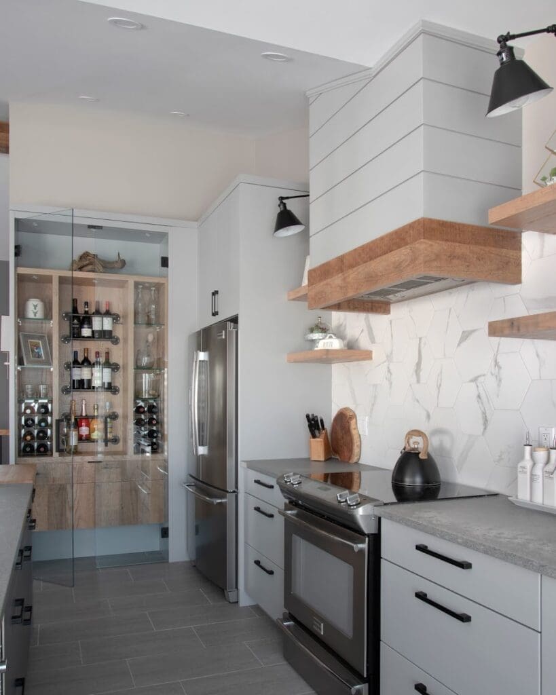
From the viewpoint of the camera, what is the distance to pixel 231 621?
3482 millimetres

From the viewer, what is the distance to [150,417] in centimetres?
473

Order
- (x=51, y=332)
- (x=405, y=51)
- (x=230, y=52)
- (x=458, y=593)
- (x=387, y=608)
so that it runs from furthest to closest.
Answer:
(x=51, y=332) → (x=230, y=52) → (x=405, y=51) → (x=387, y=608) → (x=458, y=593)

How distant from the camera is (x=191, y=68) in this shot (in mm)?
3494

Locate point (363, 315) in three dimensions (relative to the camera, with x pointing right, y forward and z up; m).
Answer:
(0.48, 3.64, 0.18)

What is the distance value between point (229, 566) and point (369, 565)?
1.65 meters

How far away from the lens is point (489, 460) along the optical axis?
2.62 meters

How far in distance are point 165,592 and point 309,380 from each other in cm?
157

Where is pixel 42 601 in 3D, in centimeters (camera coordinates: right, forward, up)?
(-140, 384, -151)

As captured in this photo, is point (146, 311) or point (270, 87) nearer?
point (270, 87)

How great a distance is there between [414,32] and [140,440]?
3277 mm

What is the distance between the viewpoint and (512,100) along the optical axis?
2092mm

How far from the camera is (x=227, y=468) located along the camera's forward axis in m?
3.78

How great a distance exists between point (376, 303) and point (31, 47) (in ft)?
7.28

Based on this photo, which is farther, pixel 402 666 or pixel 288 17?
pixel 288 17

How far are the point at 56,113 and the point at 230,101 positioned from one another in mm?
1427

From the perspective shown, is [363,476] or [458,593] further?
[363,476]

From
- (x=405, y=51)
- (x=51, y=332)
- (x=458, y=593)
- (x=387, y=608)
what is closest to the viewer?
(x=458, y=593)

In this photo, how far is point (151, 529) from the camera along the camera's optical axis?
477 centimetres

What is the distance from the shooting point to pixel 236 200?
12.8 ft

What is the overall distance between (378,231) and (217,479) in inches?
75.7

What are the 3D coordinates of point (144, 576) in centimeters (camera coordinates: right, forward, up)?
(-89, 432, -153)

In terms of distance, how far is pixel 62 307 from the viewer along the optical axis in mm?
4480
